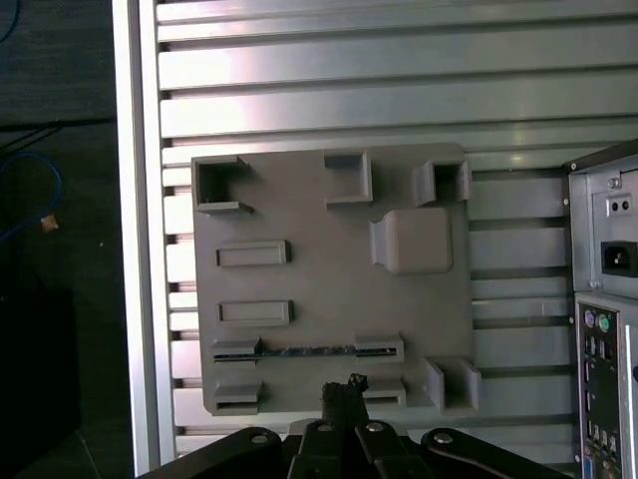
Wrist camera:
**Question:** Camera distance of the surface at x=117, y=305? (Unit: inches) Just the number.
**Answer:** 46.1

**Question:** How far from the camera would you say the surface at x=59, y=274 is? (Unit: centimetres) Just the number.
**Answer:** 118.7

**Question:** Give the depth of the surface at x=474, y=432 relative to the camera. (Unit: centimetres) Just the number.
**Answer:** 31.8

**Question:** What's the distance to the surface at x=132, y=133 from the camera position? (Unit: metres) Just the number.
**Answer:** 0.324

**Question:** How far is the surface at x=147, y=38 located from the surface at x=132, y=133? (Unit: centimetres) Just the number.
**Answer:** 8.0

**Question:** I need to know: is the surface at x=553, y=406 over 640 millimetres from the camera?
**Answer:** nope

